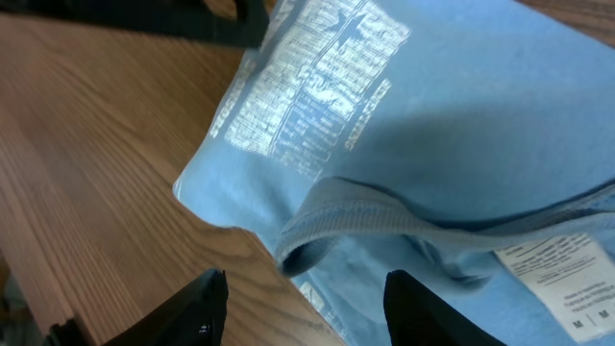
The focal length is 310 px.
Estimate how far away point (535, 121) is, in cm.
11.8
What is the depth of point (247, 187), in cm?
15.3
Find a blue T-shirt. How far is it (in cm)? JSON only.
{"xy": [426, 106], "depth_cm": 12.4}
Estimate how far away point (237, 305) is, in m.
0.224
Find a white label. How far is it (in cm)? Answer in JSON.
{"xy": [562, 264], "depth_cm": 11.3}
